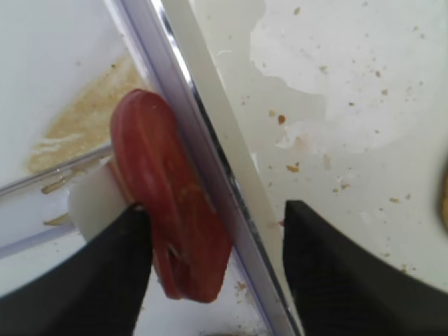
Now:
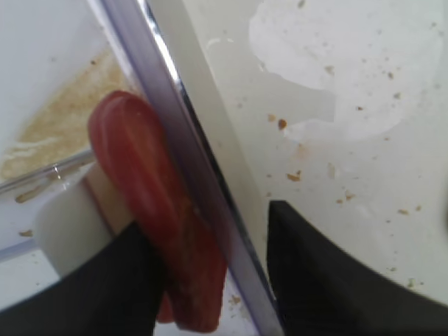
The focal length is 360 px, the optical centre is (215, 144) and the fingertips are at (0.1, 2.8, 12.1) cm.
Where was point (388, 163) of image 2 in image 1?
[379, 154]
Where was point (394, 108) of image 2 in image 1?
[382, 103]
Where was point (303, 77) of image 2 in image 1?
[300, 76]
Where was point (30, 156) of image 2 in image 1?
[56, 151]
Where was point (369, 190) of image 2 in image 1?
[362, 180]
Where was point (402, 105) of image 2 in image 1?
[390, 100]
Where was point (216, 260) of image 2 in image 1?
[219, 240]
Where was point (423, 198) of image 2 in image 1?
[412, 188]
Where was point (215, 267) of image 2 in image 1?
[217, 246]
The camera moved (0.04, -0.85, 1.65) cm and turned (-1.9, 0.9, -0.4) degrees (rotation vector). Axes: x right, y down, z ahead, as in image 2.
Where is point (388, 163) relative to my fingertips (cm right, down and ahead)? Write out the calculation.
In image 1: (379, 154)
Lens distortion: small
Corrected for the turn = (379, 154) rotated by (1.9, -0.9, 0.4) degrees = (372, 143)
Shift in y = 143 - 163 = -20 px
Pixels from centre = 143 - 144 = -1 px
Depth = (focal length * move down - pixels from centre * move ahead) / shift = (360 * (-0.85) - (-1) * 1.65) / (-20) = (-306 - (-1.65)) / (-20) = -304.35 / (-20) = 15.2 cm
Right of the camera = (x - centre x) * depth / focal length = (388 - 215) * 15.2 / 360 = 7.3 cm
Down from the camera = (y - centre y) * depth / focal length = (163 - 144) * 15.2 / 360 = 0.8 cm
Offset = (right, down, depth) - fingertips = (7.3, 0.8, 15.2) - (0.1, 2.8, 12.1) = (7.2, -2.0, 3.1) cm
Between the fingers? no
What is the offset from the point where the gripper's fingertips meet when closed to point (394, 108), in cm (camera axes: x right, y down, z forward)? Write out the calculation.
In image 1: (382, 103)
Lens distortion: small
Corrected for the turn = (382, 103) rotated by (1.9, -0.9, 0.4) degrees = (376, 92)
Shift in x = 376 - 394 = -18 px
Pixels from centre = 376 - 215 = 161 px
Depth = (focal length * move right - pixels from centre * move ahead) / shift = (360 * 0.04 - 161 * 1.65) / (-18) = (14.4 - 265.65) / (-18) = -251.25 / (-18) = 14.0 cm
Right of the camera = (x - centre x) * depth / focal length = (394 - 215) * 14.0 / 360 = 7.0 cm
Down from the camera = (y - centre y) * depth / focal length = (108 - 144) * 14.0 / 360 = -1.4 cm
Offset = (right, down, depth) - fingertips = (7.0, -1.4, 14.0) - (0.1, 2.8, 12.1) = (6.9, -4.2, 1.9) cm
Between the fingers? no
